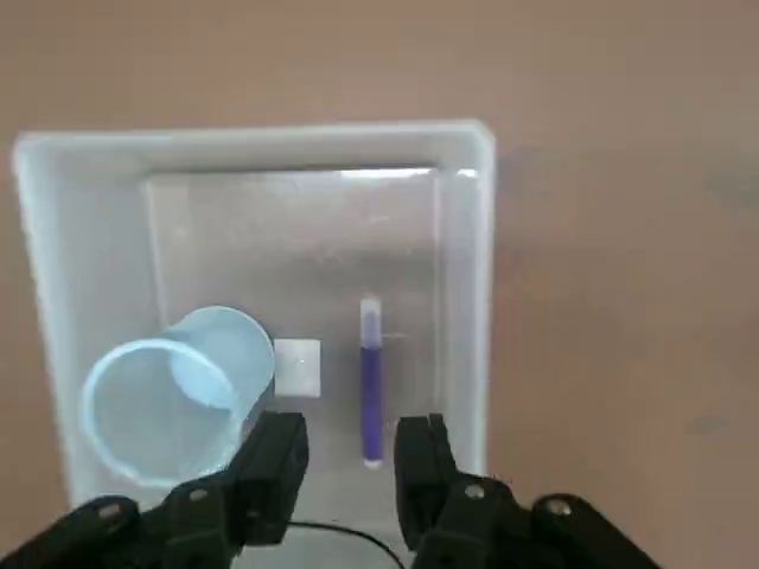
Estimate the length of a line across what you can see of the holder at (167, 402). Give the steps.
True size ≈ 12.6 cm
Edges: (90, 443), (274, 359)
Apparent size = √((274 - 90)² + (443 - 359)²) = 202 px
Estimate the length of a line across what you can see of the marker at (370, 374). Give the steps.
True size ≈ 13.4 cm
Edges: (370, 299), (372, 466)
Apparent size = √((372 - 370)² + (466 - 299)²) = 167 px
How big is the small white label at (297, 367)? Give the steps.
True size ≈ 4.6 cm
Edges: (297, 339), (297, 396)
Apparent size = 396 - 339 = 57 px
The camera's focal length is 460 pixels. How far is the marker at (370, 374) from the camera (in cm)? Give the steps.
Distance from the camera = focal length × true size / apparent size = 460 × 13.4 / 167 = 36.9 cm
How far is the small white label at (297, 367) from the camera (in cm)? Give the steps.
Distance from the camera = focal length × true size / apparent size = 460 × 4.6 / 57 = 37.1 cm
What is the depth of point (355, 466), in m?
0.371
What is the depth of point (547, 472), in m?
0.376
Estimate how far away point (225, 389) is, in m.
0.254
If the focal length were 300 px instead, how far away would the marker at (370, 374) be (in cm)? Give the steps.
Distance from the camera = focal length × true size / apparent size = 300 × 13.4 / 167 = 24.1 cm
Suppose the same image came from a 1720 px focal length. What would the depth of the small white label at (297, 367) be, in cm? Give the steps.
Distance from the camera = focal length × true size / apparent size = 1720 × 4.6 / 57 = 138.8 cm
